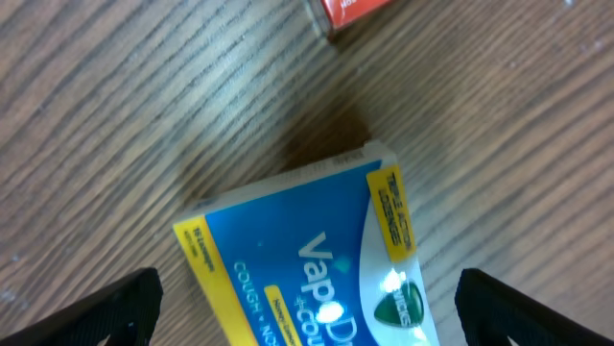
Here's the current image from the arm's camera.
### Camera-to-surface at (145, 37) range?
117 millimeters

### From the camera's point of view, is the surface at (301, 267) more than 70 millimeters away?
Yes

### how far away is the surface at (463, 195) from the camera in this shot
138 millimeters

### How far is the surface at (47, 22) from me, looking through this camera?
115 millimeters

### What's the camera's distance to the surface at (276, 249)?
109 millimeters

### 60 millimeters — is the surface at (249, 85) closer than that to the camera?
No

